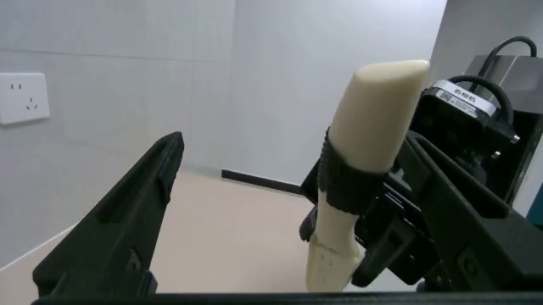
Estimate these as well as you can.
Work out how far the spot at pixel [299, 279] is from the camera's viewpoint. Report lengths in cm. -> Approximately 61.7 cm.
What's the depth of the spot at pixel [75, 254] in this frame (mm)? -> Approximately 69 mm.
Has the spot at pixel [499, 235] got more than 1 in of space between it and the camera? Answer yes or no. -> Yes.
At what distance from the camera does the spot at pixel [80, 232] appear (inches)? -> Approximately 2.9 in.
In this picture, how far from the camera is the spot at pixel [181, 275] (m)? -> Approximately 0.563 m.
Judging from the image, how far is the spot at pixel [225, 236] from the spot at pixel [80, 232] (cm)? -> Approximately 66.0 cm.
